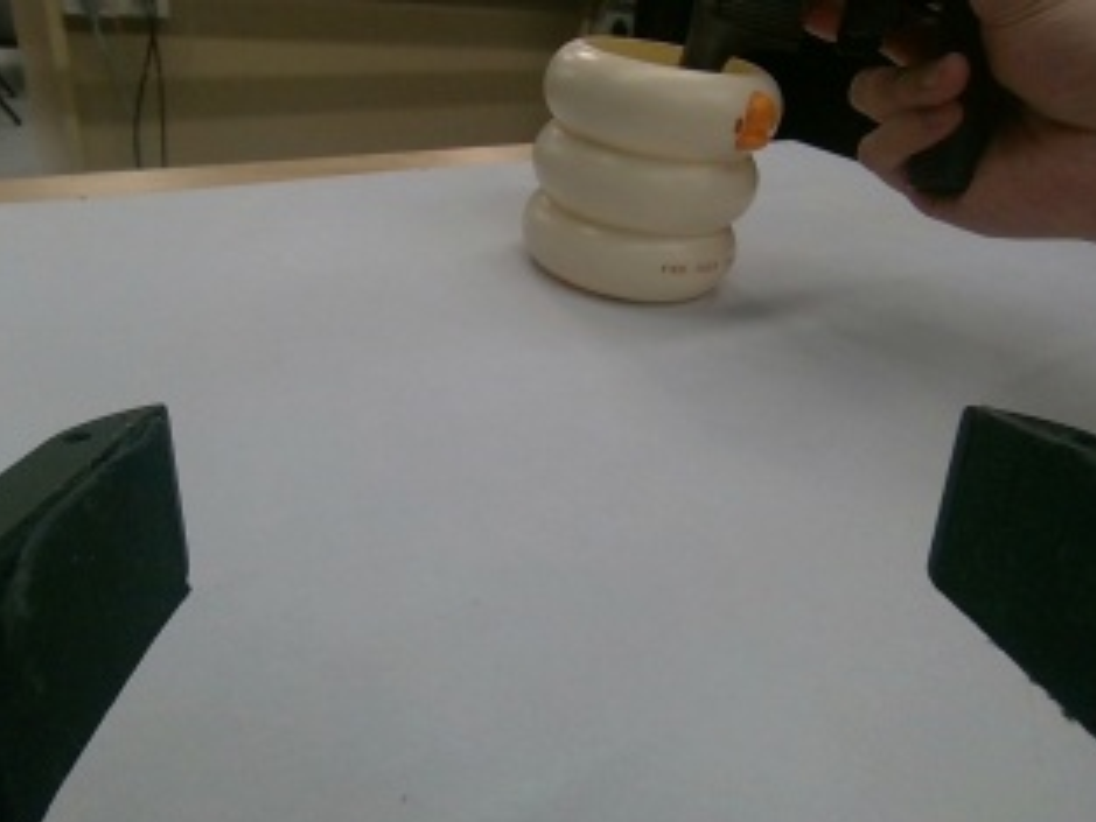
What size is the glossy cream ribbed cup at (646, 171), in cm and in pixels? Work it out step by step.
True span ≈ 9.7 cm
Edges: (535, 150), (755, 193)
Apparent span = √((755 - 535)² + (193 - 150)²) = 224 px
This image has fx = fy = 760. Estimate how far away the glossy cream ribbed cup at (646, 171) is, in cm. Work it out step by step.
Depth = focal length · true span / apparent span = 760 · 9.7 / 224 = 32.9 cm
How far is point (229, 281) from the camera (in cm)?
31.8
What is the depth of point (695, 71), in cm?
29.6
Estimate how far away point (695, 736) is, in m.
0.164
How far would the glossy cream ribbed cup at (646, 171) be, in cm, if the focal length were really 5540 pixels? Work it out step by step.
Depth = focal length · true span / apparent span = 5540 · 9.7 / 224 = 239.9 cm
